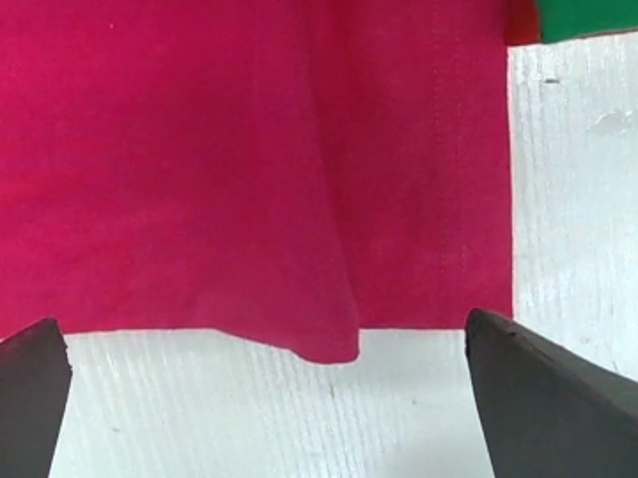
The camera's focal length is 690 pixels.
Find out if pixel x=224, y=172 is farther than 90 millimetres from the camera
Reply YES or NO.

YES

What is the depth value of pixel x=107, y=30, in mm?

Roughly 204 millimetres.

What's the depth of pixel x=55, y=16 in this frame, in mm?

It's roughly 203 millimetres from the lens.

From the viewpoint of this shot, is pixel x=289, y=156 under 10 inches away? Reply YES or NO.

YES

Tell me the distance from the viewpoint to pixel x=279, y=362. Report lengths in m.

Roughly 0.233 metres from the viewpoint.

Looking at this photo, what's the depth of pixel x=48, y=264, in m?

I'd say 0.225 metres.

